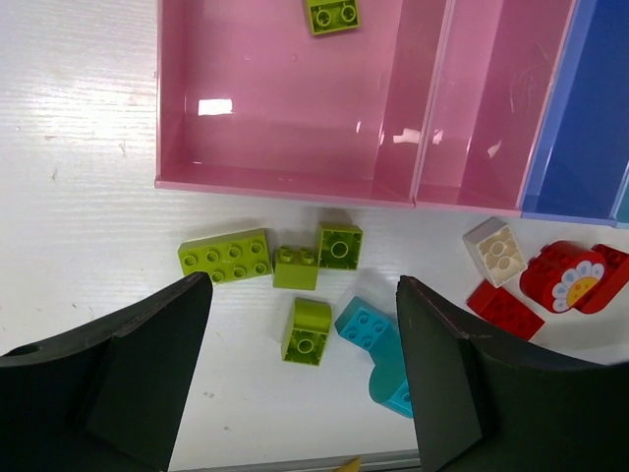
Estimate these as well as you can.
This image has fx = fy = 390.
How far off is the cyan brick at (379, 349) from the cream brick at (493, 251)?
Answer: ~12.3 centimetres
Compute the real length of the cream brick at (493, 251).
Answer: ~5.3 centimetres
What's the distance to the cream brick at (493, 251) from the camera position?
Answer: ~31.3 centimetres
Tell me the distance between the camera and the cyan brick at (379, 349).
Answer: ~31.3 centimetres
